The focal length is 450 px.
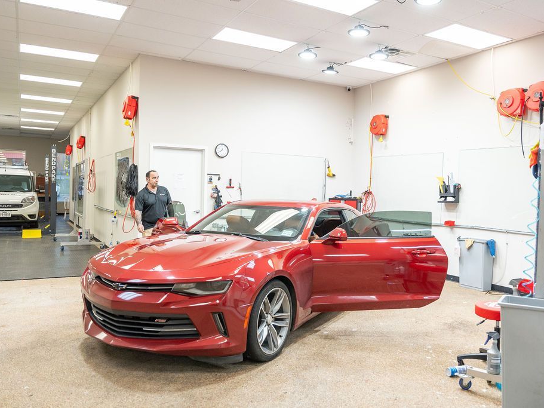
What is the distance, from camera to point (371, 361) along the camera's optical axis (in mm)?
3314

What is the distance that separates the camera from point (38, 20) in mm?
5634

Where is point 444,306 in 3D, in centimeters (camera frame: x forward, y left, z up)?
(514, -197, -117)

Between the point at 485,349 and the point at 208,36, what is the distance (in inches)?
196

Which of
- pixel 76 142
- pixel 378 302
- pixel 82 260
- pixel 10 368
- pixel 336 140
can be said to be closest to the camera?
pixel 10 368

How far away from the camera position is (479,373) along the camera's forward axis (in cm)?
285

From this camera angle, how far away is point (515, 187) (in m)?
6.07

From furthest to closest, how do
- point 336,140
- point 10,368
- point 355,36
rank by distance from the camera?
1. point 336,140
2. point 355,36
3. point 10,368

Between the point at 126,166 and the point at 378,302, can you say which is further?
the point at 126,166

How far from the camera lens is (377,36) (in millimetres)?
6035

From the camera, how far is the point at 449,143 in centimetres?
701

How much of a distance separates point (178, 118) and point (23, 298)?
3.62 metres

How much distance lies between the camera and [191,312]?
2724 millimetres

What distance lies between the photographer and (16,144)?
19274 millimetres

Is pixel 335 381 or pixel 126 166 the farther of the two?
pixel 126 166

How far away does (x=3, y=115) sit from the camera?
13.8m

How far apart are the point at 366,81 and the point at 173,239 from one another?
237 inches

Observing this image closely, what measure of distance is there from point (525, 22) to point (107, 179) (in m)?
7.98

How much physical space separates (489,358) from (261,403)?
1.49 m

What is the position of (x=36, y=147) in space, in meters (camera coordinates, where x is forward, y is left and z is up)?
(19.61, 10.49, 2.50)

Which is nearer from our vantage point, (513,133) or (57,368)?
(57,368)

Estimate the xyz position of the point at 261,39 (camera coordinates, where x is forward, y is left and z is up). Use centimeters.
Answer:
(623, 15, 230)

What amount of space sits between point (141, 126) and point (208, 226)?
3456 millimetres
